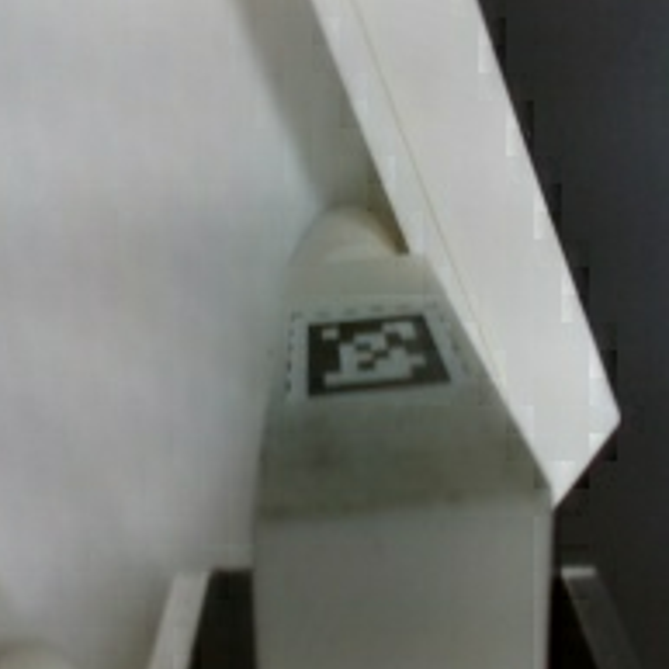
<question>depth from camera for the spot at 258,351
A rough figure will do. Tell me briefly.</question>
<answer>15 centimetres.</answer>
<question>Depth-wise, the spot at 514,649 or the spot at 227,424: which comes first? Answer in a sentence.</question>
<answer>The spot at 514,649 is the nearer one.</answer>
<question>Work out whether the spot at 383,95 or the spot at 594,490 is the more distant one. Tell me briefly.</question>
<answer>Looks like the spot at 594,490.</answer>
<question>How far off is the spot at 431,213 from whoever took this picture? A rough figure will do. Tell me briefly.</question>
<answer>Close to 12 centimetres.</answer>
